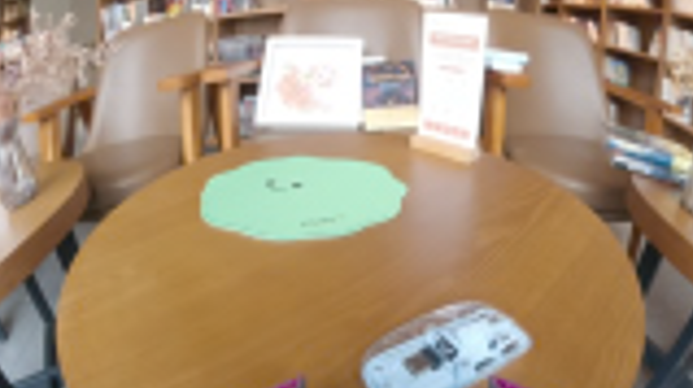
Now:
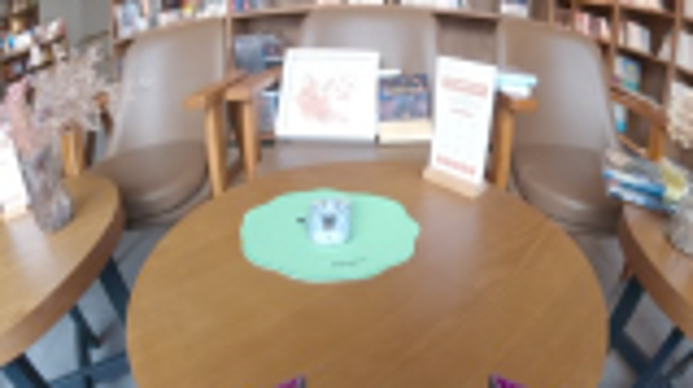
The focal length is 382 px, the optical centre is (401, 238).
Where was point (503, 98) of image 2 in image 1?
[494, 75]
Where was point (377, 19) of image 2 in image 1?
[361, 8]
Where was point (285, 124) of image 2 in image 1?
[265, 112]
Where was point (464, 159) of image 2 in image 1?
[455, 121]
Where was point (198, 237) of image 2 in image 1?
[155, 203]
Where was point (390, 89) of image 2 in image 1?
[374, 76]
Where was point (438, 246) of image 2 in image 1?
[428, 205]
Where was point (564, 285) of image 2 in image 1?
[581, 244]
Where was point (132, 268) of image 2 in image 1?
hidden
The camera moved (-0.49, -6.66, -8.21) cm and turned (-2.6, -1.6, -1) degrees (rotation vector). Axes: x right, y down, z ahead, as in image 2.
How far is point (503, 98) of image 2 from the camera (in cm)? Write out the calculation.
Match in image 1: (494, 75)
Lens distortion: too large to triangulate
Depth by eye ≈ 86.8 cm
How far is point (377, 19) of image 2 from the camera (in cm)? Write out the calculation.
Match in image 1: (361, 8)
Lens distortion: too large to triangulate
Depth by eye ≈ 110.6 cm
